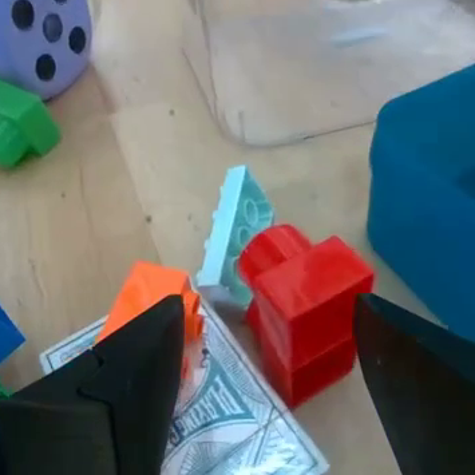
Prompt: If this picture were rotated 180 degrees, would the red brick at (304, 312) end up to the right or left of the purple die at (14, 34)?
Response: left

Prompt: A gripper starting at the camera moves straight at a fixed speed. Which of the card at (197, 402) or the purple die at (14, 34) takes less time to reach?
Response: the card

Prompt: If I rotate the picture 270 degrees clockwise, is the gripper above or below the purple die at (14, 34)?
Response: above

